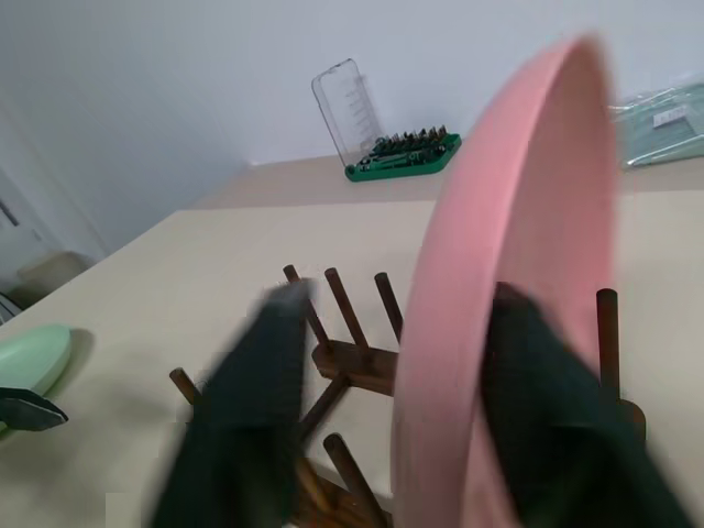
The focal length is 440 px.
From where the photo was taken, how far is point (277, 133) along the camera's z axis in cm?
85.8

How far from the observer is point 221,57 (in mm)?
814

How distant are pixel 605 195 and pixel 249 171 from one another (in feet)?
2.763

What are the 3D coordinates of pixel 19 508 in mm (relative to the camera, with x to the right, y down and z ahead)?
(-248, 187, 326)

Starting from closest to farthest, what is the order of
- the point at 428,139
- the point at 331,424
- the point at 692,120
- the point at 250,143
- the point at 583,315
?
the point at 583,315, the point at 331,424, the point at 692,120, the point at 428,139, the point at 250,143

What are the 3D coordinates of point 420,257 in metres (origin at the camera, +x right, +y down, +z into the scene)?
(0.014, -0.001, 0.082)

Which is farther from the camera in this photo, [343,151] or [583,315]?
[343,151]

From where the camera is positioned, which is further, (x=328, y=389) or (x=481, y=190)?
(x=328, y=389)

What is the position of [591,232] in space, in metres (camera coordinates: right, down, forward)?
(0.107, -0.013, 0.188)

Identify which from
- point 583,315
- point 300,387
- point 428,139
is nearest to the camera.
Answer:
point 300,387

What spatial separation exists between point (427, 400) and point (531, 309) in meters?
0.025

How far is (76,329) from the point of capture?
0.559 metres

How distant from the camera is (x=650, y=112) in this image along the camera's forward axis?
0.467 metres

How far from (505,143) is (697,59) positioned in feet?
1.932

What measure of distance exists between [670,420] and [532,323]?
207mm

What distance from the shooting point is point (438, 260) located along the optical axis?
7.8 cm

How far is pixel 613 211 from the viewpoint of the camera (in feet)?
0.622

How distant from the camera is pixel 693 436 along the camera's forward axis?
20.8cm

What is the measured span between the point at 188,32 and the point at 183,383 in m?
0.798

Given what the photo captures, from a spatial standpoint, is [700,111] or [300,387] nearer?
[300,387]

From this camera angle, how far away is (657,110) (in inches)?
18.28

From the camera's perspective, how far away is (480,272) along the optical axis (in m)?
0.072

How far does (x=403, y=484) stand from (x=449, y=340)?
0.090ft
